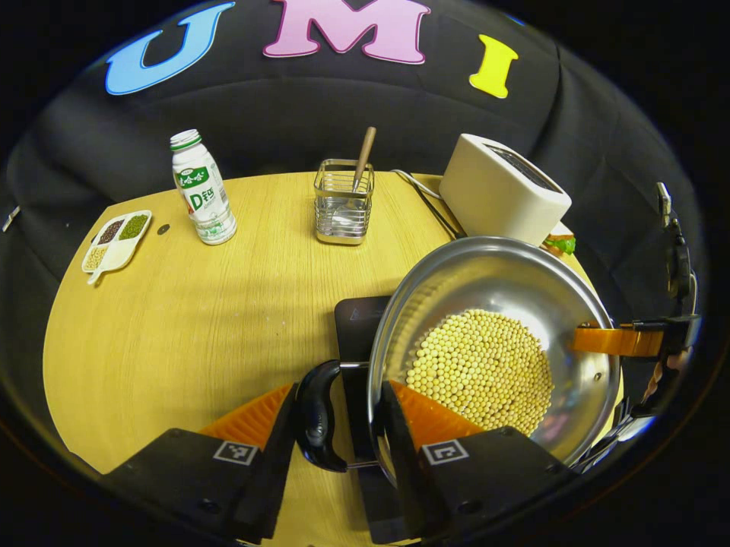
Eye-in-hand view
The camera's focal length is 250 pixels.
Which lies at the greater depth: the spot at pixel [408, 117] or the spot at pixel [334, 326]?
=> spot at pixel [408, 117]
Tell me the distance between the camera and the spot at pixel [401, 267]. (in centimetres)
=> 33.5
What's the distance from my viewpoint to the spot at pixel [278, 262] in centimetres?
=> 32.1
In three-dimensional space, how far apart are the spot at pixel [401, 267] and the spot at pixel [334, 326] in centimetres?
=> 13.3
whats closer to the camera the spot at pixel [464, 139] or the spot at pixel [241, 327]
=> spot at pixel [241, 327]
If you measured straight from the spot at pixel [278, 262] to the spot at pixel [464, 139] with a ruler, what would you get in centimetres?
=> 37.7
